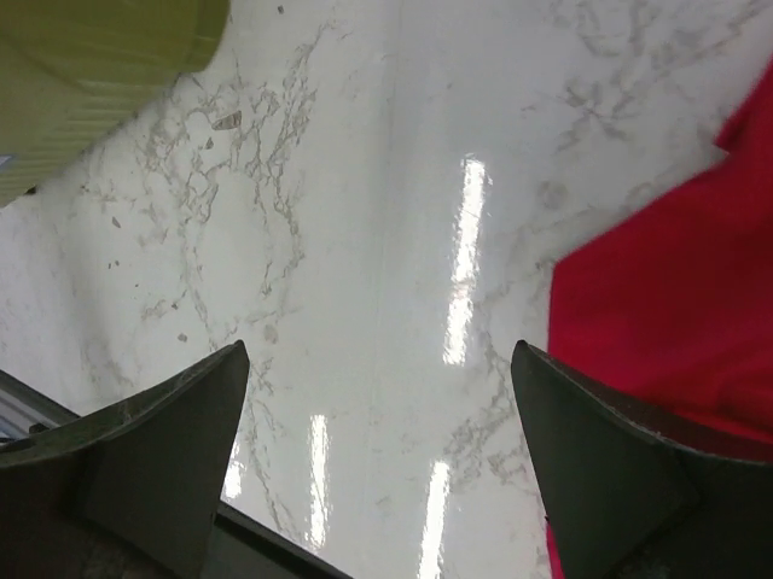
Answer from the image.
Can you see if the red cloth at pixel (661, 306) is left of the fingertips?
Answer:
nope
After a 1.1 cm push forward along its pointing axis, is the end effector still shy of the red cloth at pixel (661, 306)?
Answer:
yep
